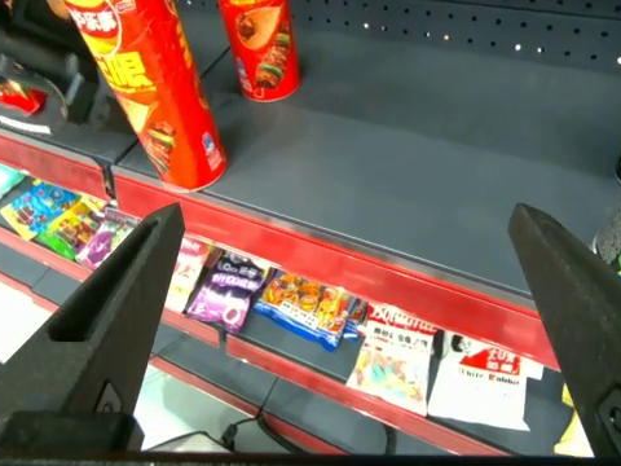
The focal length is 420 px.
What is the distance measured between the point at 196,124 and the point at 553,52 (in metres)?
0.370

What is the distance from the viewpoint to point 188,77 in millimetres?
307

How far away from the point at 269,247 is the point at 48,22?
266mm

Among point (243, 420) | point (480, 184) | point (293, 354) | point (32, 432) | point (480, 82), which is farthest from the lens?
point (243, 420)

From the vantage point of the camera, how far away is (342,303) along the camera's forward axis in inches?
28.36

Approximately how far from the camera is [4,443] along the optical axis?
0.060 metres

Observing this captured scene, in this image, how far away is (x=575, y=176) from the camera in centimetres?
34.9

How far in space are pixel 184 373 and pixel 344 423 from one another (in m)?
0.451

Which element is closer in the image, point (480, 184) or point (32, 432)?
point (32, 432)

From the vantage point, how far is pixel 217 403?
115.5 centimetres

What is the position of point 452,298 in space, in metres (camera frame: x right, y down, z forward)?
(0.100, 0.047, 0.301)

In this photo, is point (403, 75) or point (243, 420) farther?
point (243, 420)

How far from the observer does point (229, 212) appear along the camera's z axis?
1.206 feet

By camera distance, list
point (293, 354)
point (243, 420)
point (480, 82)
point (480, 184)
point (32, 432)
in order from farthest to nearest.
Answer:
point (243, 420), point (293, 354), point (480, 82), point (480, 184), point (32, 432)

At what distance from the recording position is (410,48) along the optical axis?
487 millimetres

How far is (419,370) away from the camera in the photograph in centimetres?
65.0

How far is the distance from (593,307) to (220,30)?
57.4 cm

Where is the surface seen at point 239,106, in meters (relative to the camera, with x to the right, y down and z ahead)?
(-0.077, -0.136, 0.456)

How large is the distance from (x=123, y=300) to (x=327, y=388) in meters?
0.658

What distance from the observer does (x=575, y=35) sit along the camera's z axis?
0.416 metres

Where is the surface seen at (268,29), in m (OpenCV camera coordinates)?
(-0.040, -0.189, 0.392)

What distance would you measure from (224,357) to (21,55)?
92.9 centimetres

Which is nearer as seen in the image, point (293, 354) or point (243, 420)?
point (293, 354)
